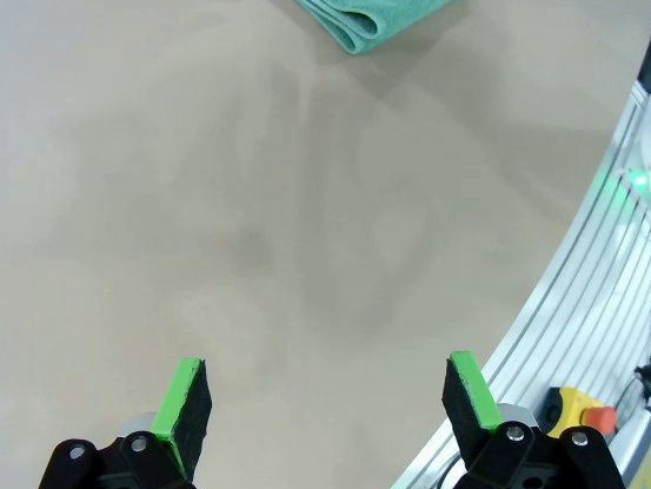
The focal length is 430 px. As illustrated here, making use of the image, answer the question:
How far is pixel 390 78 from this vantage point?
0.357 m

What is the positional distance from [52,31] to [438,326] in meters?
0.428

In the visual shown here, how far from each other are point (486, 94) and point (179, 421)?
0.390 m

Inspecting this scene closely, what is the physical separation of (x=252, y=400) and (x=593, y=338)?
0.527 metres

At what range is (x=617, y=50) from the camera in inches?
17.68

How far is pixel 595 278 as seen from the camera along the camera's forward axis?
561mm

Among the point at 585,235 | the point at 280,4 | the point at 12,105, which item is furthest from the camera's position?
the point at 585,235

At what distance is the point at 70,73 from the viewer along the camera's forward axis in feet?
0.962

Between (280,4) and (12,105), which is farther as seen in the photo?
(280,4)

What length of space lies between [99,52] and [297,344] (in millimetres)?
292

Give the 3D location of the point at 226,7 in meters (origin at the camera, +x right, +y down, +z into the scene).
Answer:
(-0.087, -0.207, 0.328)

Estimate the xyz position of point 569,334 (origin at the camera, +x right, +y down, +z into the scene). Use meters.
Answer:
(0.353, 0.129, 0.541)

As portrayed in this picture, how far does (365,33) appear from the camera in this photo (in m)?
0.340

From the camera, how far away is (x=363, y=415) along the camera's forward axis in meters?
0.326

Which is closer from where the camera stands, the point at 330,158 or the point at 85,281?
the point at 85,281

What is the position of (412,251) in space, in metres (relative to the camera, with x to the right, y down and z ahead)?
(0.072, 0.006, 0.347)

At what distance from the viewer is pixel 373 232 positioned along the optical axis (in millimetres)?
341

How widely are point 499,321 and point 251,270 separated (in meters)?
0.223

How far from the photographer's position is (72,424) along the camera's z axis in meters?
0.272

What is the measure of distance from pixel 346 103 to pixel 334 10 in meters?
0.091

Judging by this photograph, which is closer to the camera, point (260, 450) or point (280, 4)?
point (260, 450)

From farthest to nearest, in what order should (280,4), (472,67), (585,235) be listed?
(585,235), (472,67), (280,4)

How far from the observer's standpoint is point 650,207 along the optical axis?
600 millimetres
